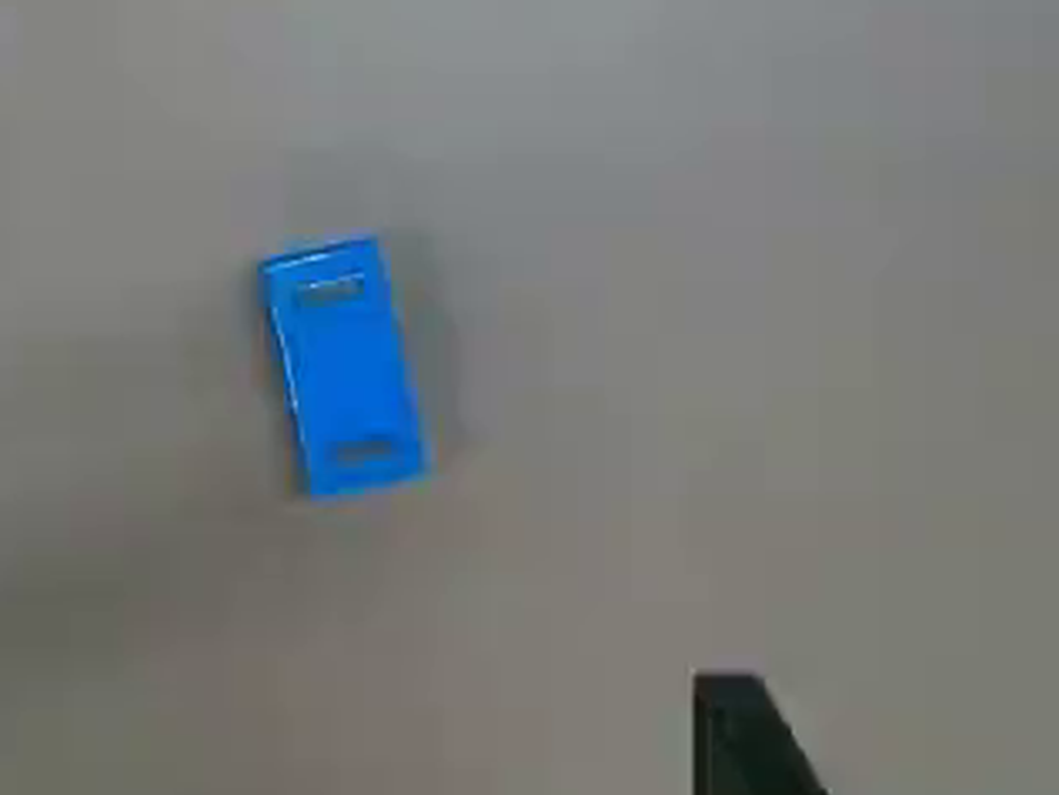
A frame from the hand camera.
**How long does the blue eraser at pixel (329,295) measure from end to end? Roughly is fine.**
106 mm

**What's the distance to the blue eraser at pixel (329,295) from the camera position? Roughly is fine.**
561 mm

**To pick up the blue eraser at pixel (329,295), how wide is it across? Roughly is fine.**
52 mm

